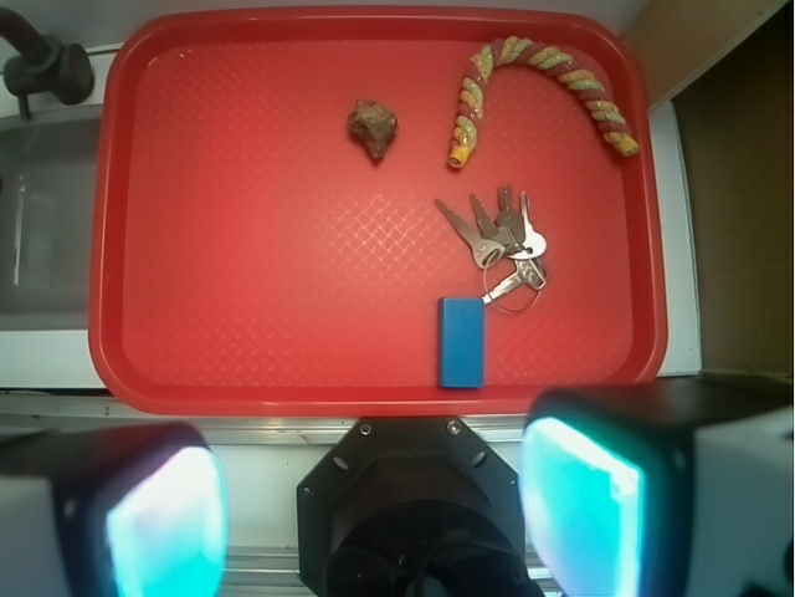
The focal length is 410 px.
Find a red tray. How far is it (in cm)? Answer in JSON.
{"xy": [249, 249], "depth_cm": 29.8}
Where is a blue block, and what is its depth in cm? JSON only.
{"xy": [461, 341], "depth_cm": 28.1}
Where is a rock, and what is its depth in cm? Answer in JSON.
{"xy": [373, 128], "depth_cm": 27.5}
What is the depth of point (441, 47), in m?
0.31
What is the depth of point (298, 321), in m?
0.29
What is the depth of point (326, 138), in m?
0.30
